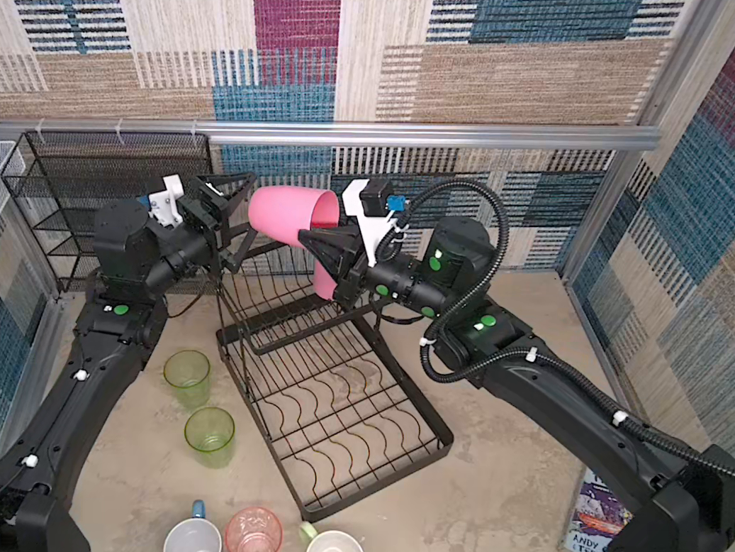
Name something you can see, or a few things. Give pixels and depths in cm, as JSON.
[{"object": "white blue-handled mug", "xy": [192, 546], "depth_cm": 82.9}, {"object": "pink translucent glass cup", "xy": [254, 534], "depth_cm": 86.2}]
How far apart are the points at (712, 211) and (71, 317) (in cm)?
120.3
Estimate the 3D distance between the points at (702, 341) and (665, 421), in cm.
17.2
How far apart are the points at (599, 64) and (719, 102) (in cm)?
18.8
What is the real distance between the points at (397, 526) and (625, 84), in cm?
85.3
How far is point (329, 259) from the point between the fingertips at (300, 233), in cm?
4.8
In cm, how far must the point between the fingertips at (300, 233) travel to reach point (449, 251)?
20.4
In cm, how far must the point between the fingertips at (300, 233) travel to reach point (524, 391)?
31.6
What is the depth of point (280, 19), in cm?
83.4
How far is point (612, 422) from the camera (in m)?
0.48
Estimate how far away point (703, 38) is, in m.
0.84
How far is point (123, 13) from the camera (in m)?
0.82
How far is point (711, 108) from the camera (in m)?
0.85
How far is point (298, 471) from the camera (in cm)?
92.3
